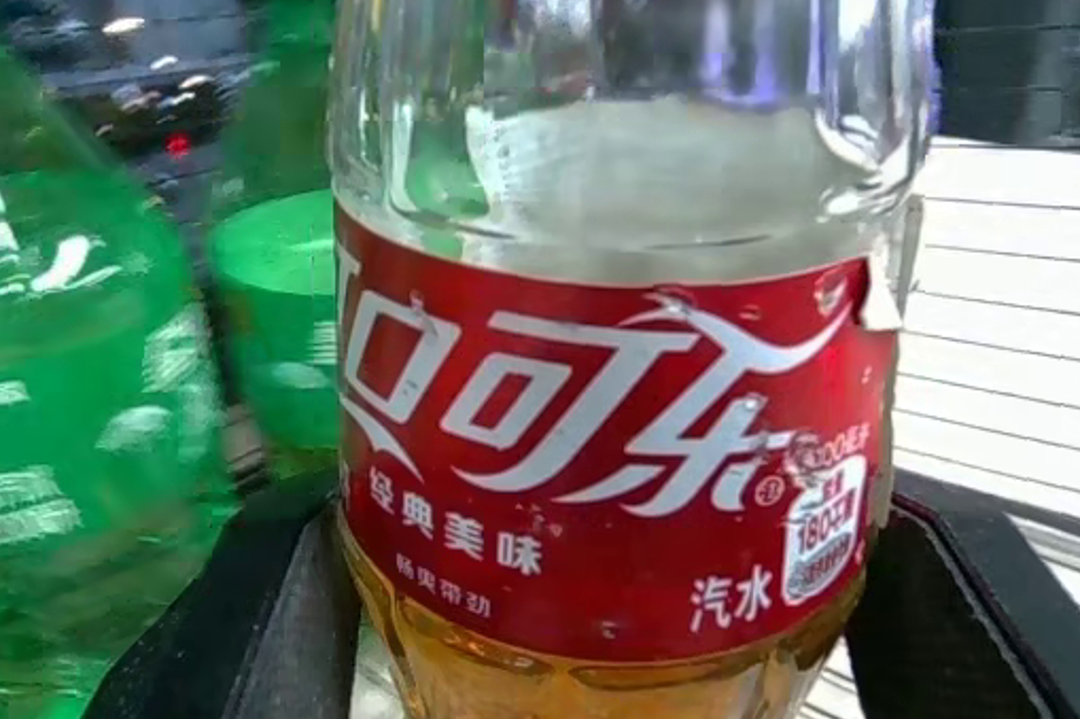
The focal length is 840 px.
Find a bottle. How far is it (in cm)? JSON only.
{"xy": [571, 300], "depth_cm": 5.8}
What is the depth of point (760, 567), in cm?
6.4
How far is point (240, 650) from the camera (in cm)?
6.3
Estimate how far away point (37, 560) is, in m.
0.144
